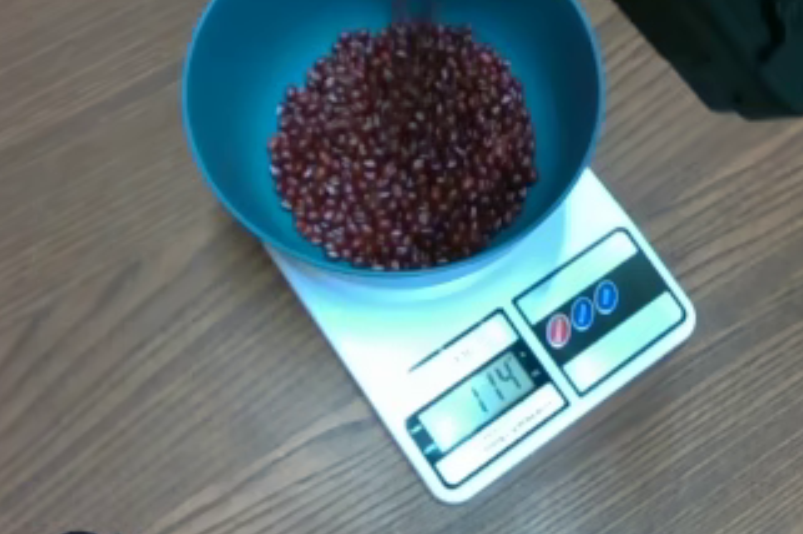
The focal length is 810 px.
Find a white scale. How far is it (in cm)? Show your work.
Pixel: (492, 353)
Opposite edges: (360, 385), (620, 205)
Span in pixels = √((620 − 360)² + (385 − 205)²) = 316 px
Real span ≈ 15.2 cm
Depth = focal length × real span / span in pixels = 810 × 15.2 / 316 = 39.0 cm
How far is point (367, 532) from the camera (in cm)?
36.6
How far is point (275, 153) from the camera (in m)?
0.369
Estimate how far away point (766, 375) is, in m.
0.402
